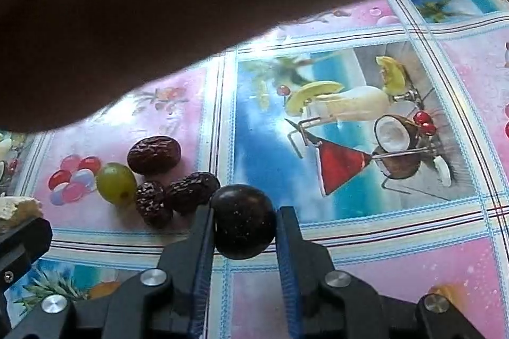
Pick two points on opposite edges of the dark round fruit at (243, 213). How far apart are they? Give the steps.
Physical size ≈ 2.6 cm
Edge pixels: (239, 184), (249, 257)
Size in pixels = √((249 − 239)² + (257 − 184)²) = 74 px
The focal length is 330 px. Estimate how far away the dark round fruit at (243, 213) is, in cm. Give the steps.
Depth = focal length × physical size / size in pixels = 330 × 2.6 / 74 = 11.6 cm
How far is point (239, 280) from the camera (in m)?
0.134
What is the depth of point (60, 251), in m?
0.159
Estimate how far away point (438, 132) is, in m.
0.151
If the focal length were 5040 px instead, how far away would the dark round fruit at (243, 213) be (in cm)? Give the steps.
Depth = focal length × physical size / size in pixels = 5040 × 2.6 / 74 = 177.1 cm
